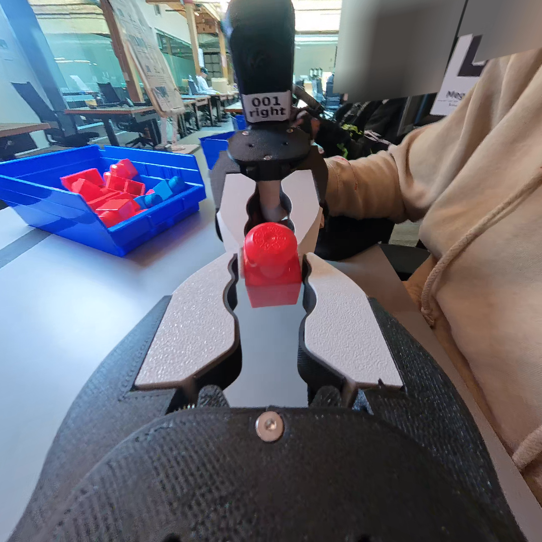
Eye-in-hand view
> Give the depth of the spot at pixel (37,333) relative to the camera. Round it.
about 24 centimeters
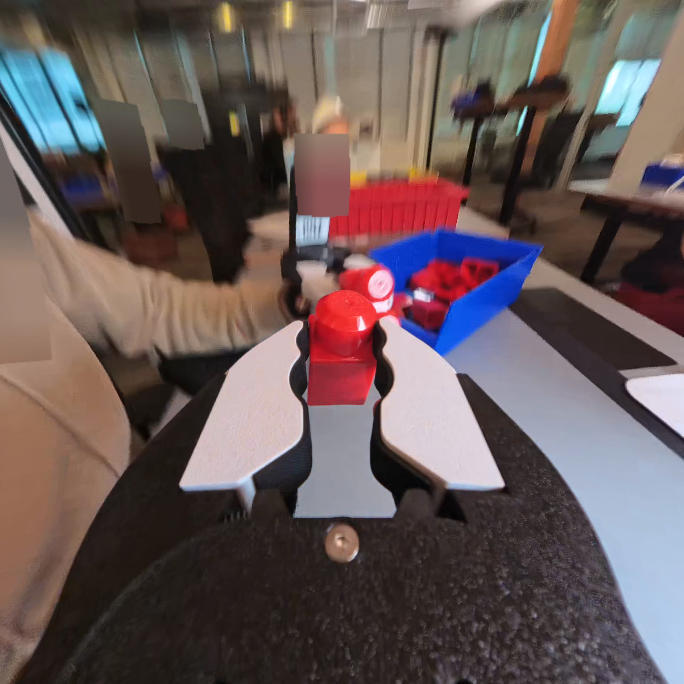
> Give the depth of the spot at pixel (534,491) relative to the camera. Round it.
about 6 centimeters
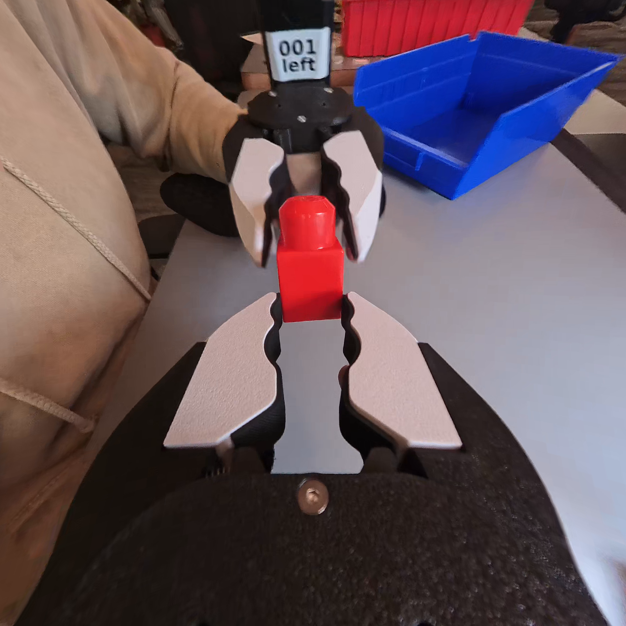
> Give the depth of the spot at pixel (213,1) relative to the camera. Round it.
about 87 centimeters
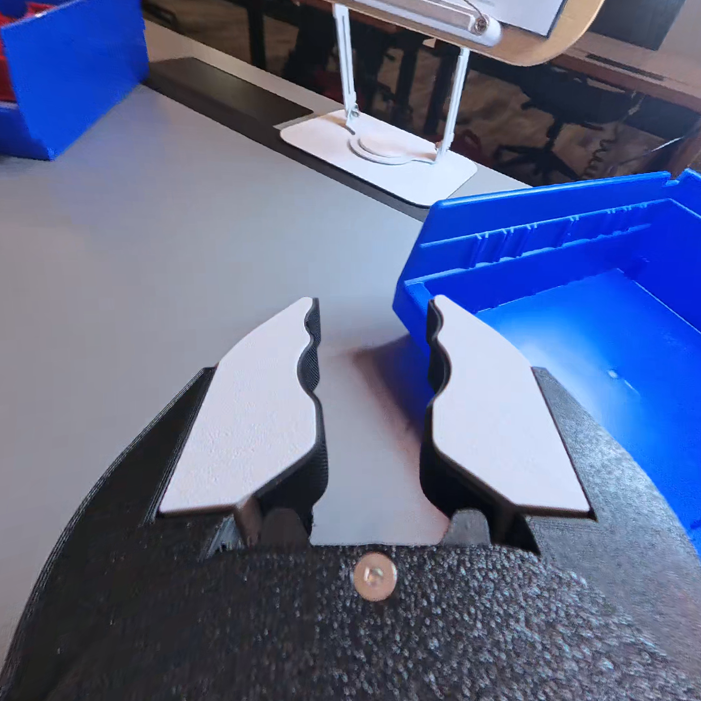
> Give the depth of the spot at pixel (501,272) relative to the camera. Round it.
about 26 centimeters
